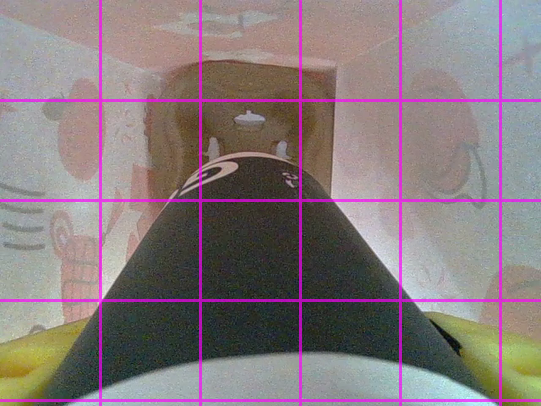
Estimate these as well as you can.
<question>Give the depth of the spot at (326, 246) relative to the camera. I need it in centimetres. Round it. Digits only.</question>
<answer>7</answer>
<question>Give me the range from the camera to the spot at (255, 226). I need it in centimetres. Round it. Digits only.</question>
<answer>7</answer>
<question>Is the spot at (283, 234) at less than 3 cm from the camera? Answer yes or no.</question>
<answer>No.</answer>
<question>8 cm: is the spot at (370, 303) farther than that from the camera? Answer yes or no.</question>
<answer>No.</answer>
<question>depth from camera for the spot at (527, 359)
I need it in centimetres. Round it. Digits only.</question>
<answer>7</answer>
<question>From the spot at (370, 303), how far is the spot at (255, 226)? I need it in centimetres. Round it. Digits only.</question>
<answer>3</answer>
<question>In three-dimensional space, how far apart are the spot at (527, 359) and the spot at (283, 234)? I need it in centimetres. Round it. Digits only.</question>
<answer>6</answer>
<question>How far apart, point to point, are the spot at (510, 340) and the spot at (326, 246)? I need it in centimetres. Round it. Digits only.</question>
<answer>4</answer>
